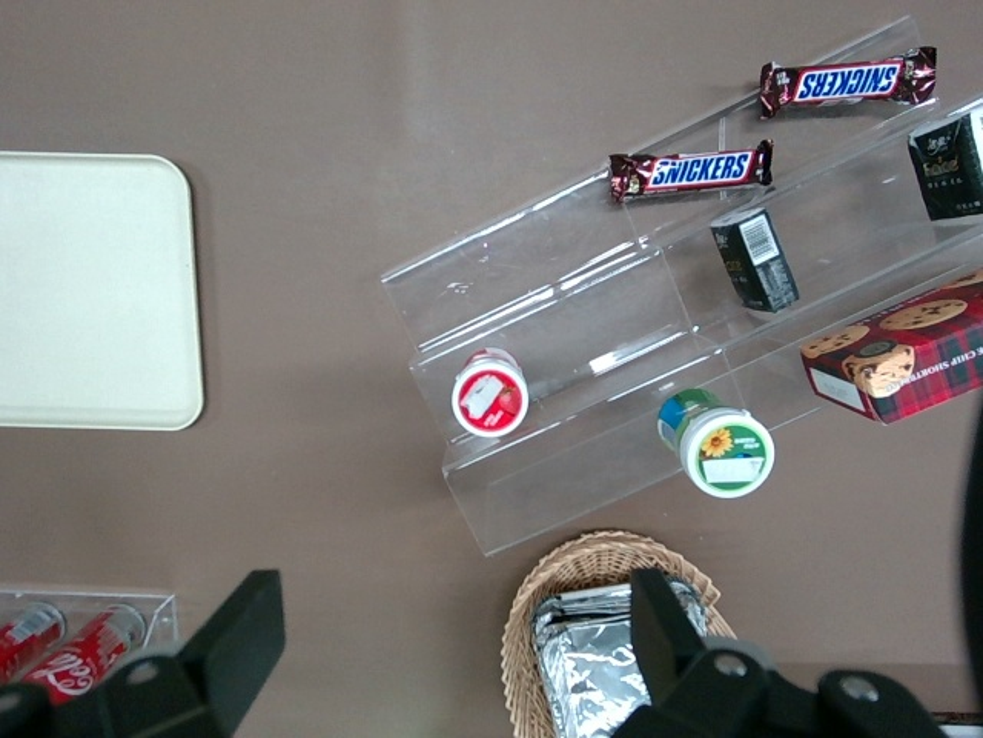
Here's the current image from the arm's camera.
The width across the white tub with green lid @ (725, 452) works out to 48 mm.
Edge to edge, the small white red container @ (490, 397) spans 51 mm.
